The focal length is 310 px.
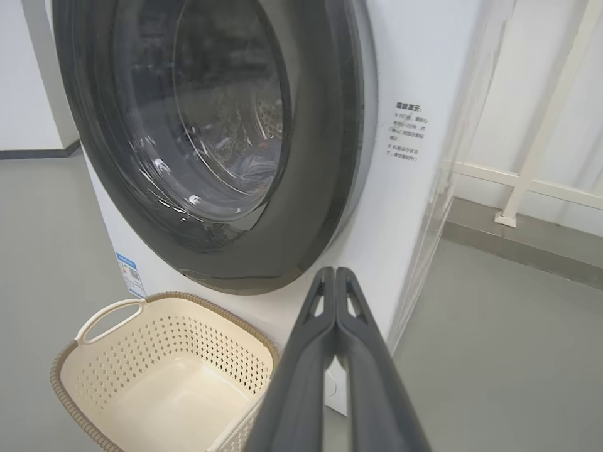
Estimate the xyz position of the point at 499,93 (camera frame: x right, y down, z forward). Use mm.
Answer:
(556, -375, 814)

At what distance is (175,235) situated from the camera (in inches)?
17.30

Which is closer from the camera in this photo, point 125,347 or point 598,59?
point 125,347

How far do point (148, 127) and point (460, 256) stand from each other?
0.888m

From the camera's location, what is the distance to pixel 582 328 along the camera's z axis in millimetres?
680

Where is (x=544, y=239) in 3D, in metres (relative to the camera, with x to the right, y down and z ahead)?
(0.770, 0.043, 0.909)

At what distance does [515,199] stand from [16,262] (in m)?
1.371

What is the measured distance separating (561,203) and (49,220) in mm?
1617

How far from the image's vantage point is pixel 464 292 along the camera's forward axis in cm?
77.9

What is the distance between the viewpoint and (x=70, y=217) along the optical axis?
3.225ft

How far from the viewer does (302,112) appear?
24.9 cm

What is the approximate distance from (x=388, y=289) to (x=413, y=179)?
0.407 ft

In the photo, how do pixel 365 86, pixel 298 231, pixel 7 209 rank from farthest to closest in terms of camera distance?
pixel 7 209 > pixel 298 231 > pixel 365 86

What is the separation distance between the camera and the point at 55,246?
0.850 meters

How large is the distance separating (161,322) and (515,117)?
100.8 cm

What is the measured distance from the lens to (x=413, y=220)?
0.274 meters

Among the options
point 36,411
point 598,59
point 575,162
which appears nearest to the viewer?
point 36,411

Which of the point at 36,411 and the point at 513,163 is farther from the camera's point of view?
the point at 513,163

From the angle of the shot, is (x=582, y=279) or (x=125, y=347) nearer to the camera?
(x=125, y=347)

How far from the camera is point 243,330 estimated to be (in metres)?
0.487

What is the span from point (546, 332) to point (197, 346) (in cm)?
76.8

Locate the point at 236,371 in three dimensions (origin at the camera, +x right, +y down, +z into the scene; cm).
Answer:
(-11.1, 25.0, 53.6)

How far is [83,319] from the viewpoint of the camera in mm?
655
